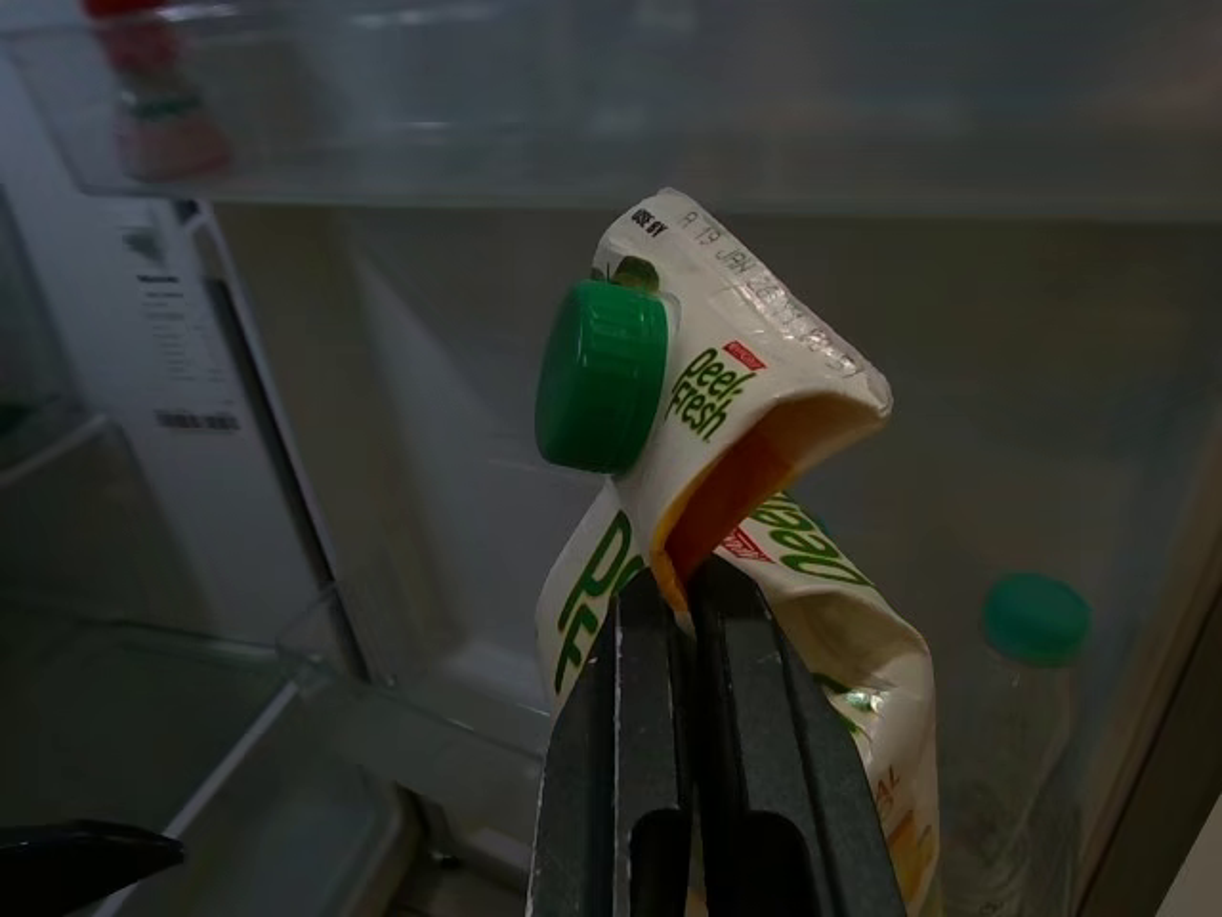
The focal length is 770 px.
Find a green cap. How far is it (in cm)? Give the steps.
Location: (598, 379)
Endpoints: (583, 470), (620, 285)
Apparent size = sqrt((620 - 583)^2 + (470 - 285)^2) = 189 px
True size ≈ 2.5 cm
Depth = focal length * true size / apparent size = 770 * 2.5 / 189 = 10.2 cm
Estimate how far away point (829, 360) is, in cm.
8.8
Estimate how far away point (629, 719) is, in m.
0.074
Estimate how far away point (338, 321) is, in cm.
40.1
